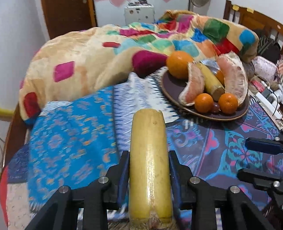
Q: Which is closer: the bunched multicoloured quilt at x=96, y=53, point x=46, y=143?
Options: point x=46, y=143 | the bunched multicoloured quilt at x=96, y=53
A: point x=46, y=143
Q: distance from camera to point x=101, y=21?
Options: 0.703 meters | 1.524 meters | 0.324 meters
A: 1.524 meters
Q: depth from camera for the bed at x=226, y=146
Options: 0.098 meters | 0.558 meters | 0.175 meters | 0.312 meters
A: 0.175 meters
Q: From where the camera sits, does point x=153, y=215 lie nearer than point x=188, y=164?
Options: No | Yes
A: Yes
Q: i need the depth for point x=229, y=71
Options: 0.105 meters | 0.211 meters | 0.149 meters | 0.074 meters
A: 0.211 meters
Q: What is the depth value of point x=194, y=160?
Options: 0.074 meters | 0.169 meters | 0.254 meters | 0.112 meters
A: 0.169 meters
